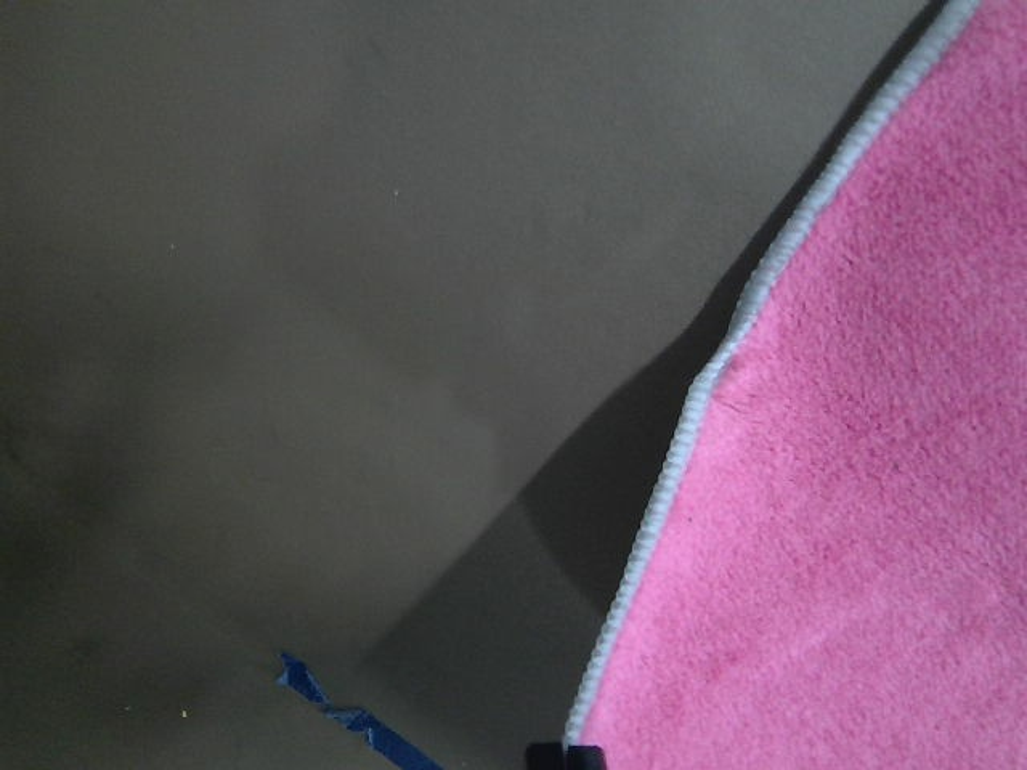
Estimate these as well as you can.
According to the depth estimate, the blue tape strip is 0.241 m from the camera.
